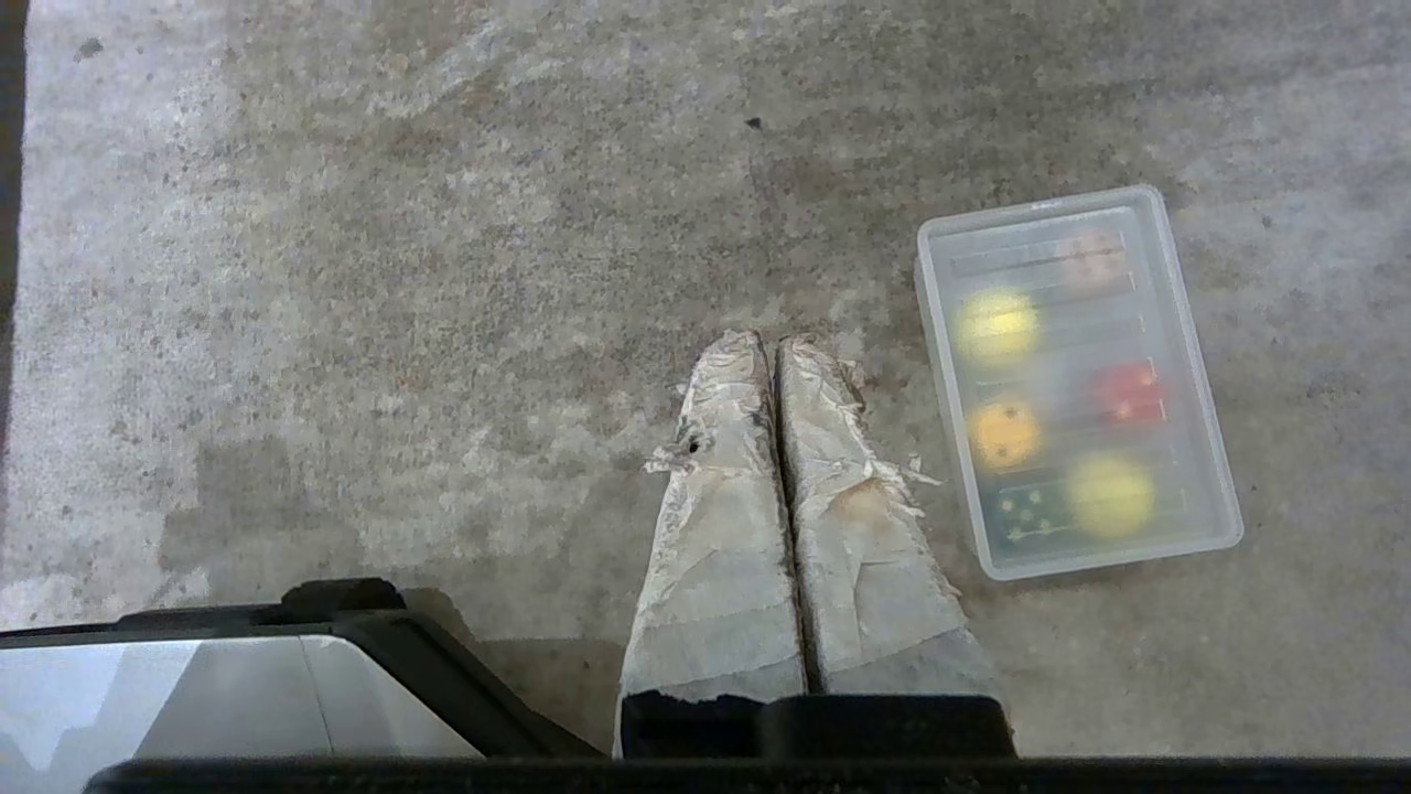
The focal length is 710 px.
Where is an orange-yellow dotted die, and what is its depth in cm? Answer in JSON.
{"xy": [1003, 433], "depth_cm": 53.8}
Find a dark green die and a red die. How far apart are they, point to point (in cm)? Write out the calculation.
Dark green die: pixel (1020, 513), depth ≈ 53.3 cm
Red die: pixel (1128, 393), depth ≈ 53.4 cm
Offset across the image ≈ 12.3 cm
Depth offset = 53.4 - 53.3 = 0.1 cm
Straight-line distance = √(offset across the image² + depth offset²) = √(12.3² + 0.1²) = 12.3 cm
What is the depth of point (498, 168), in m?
0.658
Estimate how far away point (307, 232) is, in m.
0.668
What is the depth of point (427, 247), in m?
0.654
